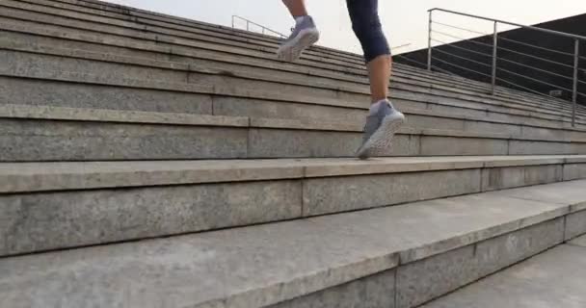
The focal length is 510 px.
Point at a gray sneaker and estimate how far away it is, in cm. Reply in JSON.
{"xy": [380, 131], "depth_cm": 195.5}
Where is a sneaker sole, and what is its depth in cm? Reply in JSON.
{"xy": [381, 139], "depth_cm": 196.5}
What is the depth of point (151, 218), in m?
1.442
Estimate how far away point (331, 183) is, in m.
1.735
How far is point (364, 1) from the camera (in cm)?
192.8
